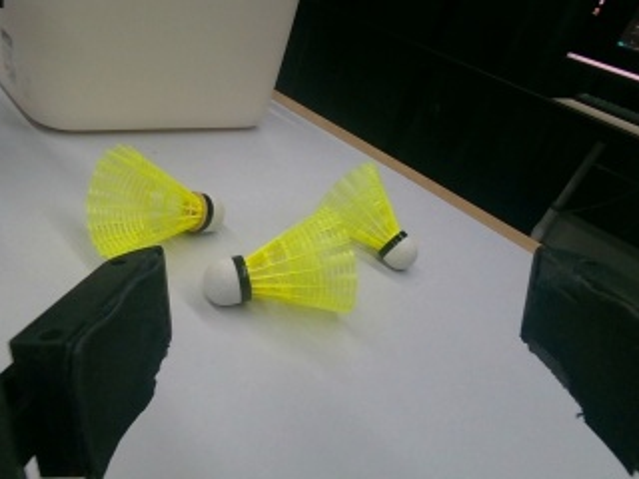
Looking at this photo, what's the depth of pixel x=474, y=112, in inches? 60.1
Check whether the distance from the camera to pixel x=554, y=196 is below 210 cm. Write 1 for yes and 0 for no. 1
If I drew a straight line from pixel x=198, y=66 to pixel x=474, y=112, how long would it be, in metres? 1.342
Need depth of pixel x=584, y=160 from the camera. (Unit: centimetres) 146.2
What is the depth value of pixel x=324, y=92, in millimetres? 1656
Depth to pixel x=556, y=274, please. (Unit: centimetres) 8.4
